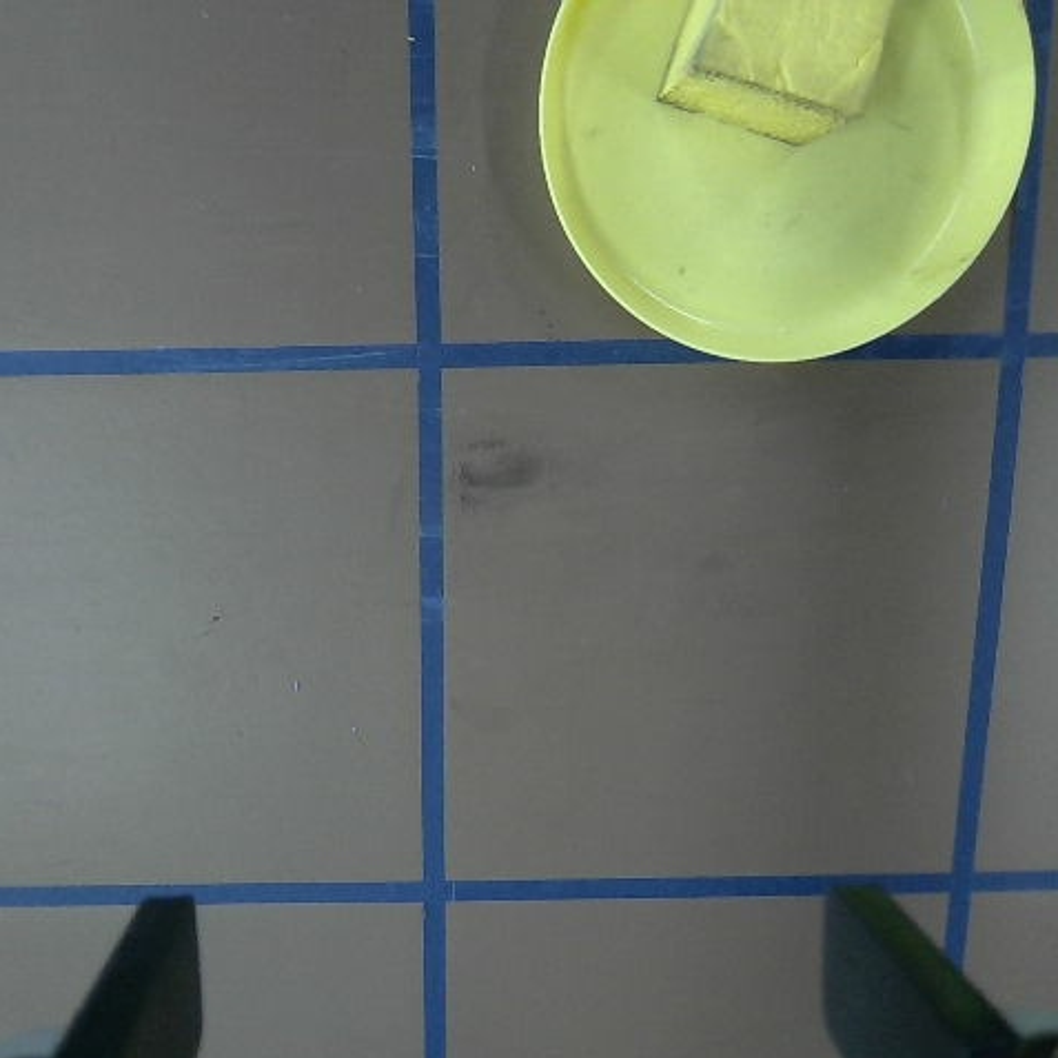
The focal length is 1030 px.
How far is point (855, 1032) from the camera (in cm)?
13.5
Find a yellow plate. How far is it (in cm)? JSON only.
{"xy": [759, 249], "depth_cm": 40.6}
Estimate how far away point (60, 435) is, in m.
0.424
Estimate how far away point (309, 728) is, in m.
0.450
